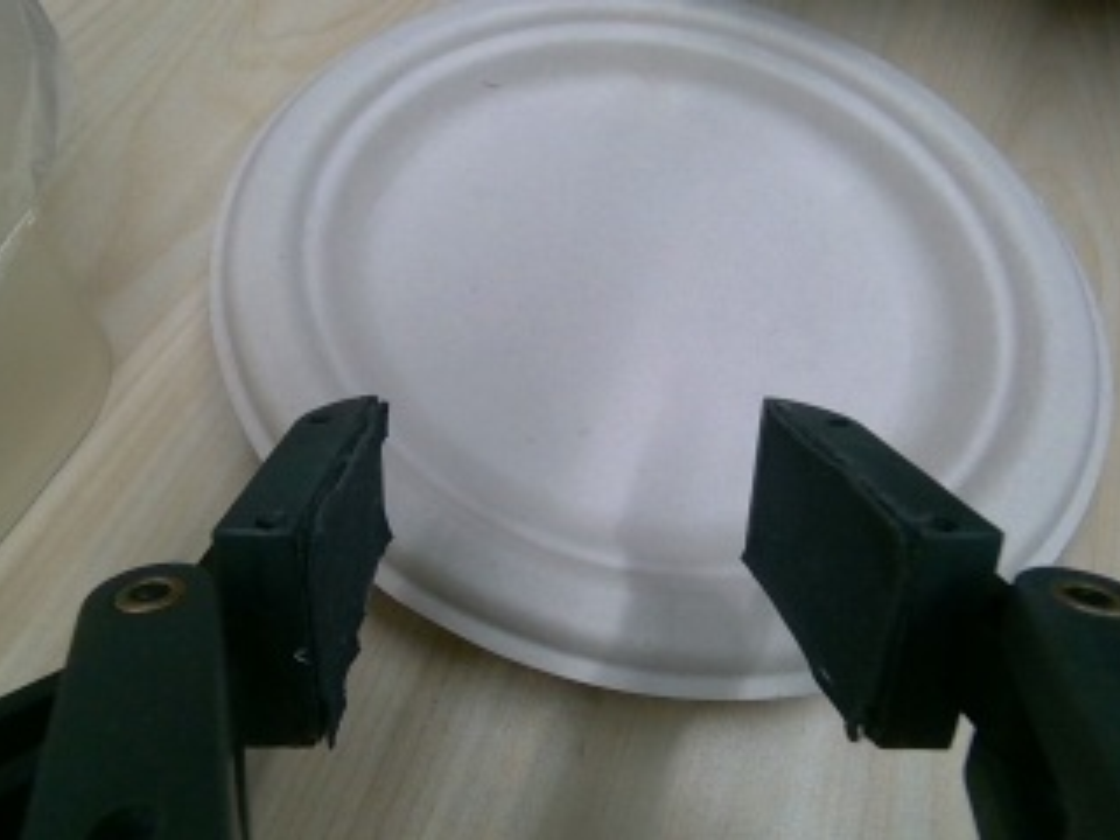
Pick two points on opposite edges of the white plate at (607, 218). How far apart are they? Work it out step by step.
Actual span ~ 17.9 cm
Edge pixels: (218, 350), (1104, 350)
Apparent span = 1104 - 218 = 886 px
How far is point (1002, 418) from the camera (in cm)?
14.9
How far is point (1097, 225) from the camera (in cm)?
18.5
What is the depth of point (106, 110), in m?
0.181
